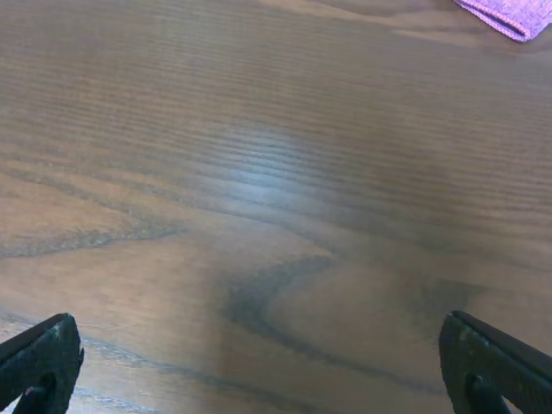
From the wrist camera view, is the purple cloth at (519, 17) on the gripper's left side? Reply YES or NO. NO
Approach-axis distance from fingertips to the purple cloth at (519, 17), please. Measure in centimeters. 23.5 cm
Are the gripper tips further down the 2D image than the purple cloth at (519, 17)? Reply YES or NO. YES
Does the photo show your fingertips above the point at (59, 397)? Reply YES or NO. YES
